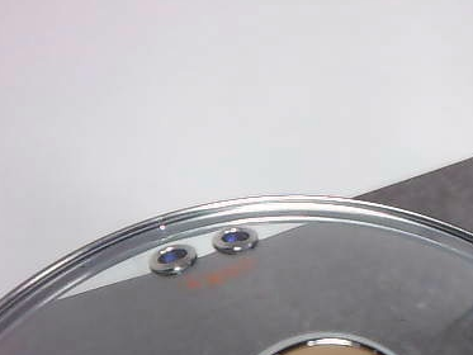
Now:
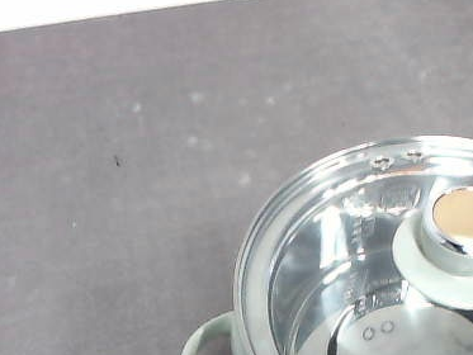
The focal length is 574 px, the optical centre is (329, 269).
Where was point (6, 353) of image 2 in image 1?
out of view
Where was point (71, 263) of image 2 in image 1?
out of view
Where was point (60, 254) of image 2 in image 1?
out of view
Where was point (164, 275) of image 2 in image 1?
out of view
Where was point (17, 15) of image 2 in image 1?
out of view
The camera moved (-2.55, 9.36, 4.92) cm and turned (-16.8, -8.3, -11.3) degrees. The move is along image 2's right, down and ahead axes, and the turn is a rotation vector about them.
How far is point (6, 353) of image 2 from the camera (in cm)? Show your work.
In image 1: out of view, so can't triangulate
Depth by eye ≈ 44.5 cm
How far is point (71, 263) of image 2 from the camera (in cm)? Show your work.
In image 1: out of view, so can't triangulate
Depth by eye ≈ 49.9 cm
